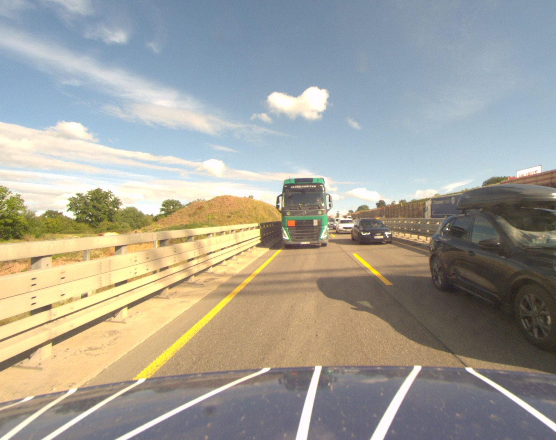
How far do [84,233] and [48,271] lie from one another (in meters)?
74.4

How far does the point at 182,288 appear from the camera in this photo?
7.49m

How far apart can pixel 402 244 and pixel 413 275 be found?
8.55 meters

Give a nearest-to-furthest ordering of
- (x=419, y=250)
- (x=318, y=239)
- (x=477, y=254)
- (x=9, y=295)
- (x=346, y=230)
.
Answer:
(x=9, y=295) → (x=477, y=254) → (x=419, y=250) → (x=318, y=239) → (x=346, y=230)

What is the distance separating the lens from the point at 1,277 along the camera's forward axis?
3107 millimetres

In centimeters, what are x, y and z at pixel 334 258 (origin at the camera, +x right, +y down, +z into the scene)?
(246, 158, 1199)

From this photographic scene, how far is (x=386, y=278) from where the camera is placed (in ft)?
25.0

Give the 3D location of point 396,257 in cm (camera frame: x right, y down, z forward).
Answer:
(481, 150, 1117)

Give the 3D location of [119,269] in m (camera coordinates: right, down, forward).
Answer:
(-2.19, 0.70, 4.57)

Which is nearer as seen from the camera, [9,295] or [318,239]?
[9,295]

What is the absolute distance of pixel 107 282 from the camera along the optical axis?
4.33 meters

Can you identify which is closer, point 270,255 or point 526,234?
point 526,234

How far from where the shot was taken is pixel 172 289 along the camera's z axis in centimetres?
613

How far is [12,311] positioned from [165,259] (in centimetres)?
288

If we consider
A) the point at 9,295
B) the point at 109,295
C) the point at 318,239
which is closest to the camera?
the point at 9,295

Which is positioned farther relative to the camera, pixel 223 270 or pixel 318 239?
pixel 318 239

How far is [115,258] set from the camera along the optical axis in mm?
4752

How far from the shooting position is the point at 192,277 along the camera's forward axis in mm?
7101

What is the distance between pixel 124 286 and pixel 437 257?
5.52 m

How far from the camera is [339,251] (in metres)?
14.0

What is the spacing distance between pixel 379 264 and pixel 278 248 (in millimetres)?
7873

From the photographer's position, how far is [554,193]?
1019 inches

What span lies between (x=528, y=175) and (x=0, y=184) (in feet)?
378
